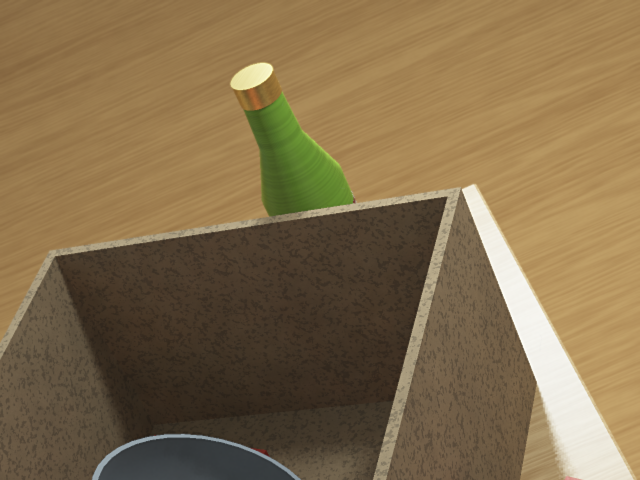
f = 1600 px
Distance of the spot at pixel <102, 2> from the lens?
163.5 in.
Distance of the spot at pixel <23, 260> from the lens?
129.4 in.
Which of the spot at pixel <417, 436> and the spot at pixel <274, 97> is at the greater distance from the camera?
The spot at pixel <274, 97>.
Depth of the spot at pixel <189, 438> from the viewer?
35.0 in.
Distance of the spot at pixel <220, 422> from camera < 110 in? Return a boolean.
True
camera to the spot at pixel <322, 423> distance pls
44.1 in.
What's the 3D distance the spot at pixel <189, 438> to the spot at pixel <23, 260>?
96.8 in.
